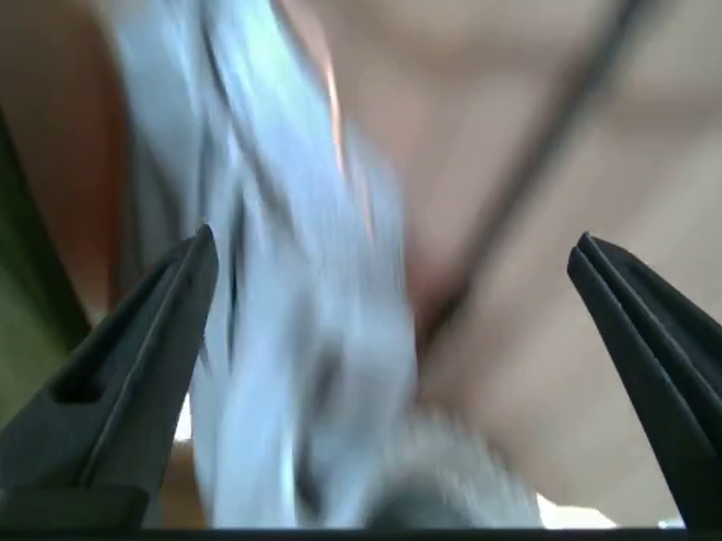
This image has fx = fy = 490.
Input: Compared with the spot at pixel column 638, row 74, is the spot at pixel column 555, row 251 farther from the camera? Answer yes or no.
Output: Yes.
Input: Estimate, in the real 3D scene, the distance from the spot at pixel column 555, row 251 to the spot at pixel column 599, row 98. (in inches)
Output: About 9.2 inches, straight-line.
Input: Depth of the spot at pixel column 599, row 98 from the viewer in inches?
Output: Approximately 18.7 inches.
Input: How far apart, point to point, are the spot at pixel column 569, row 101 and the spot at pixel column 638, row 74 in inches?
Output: roughly 2.5 inches
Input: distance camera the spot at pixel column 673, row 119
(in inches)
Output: It's 19.7 inches away.
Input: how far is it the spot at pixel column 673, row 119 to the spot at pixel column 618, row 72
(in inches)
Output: It comes to 3.8 inches.
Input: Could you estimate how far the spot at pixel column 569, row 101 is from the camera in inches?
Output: Close to 18.9 inches.
